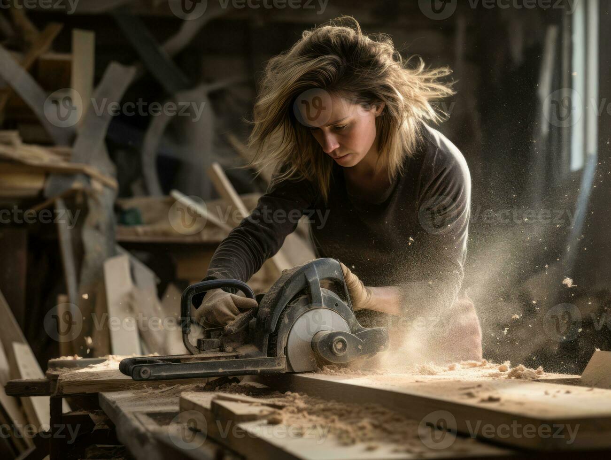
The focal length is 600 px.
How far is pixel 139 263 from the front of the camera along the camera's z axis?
4598mm

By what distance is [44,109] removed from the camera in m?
4.67

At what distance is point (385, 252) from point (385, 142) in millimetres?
485

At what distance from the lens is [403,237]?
2.55m

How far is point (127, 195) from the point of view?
5605 millimetres

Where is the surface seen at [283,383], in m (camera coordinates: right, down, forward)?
(-0.06, 0.44, 1.74)

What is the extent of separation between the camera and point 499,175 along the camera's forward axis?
3994mm

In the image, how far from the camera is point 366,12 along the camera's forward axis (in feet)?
18.8

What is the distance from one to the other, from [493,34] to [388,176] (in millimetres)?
3187

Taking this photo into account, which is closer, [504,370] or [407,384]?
[407,384]

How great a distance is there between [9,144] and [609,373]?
408cm

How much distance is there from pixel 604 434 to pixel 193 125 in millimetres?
5196

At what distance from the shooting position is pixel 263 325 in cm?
169

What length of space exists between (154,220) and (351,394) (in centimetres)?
387

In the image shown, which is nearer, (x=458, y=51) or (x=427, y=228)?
(x=427, y=228)

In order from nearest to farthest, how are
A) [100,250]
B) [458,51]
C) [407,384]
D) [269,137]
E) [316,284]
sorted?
[407,384]
[316,284]
[269,137]
[100,250]
[458,51]

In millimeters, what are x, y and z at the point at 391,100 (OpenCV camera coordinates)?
(340, -512, 2377)

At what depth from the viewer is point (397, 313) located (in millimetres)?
2146

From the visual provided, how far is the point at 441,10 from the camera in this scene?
18.4 ft

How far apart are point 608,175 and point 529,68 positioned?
1.59 m

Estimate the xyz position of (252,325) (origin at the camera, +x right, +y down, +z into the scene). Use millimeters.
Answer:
(-155, 280, 1759)

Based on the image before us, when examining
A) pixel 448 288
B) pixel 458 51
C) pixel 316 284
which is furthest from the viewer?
pixel 458 51

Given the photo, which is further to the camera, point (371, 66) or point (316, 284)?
point (371, 66)
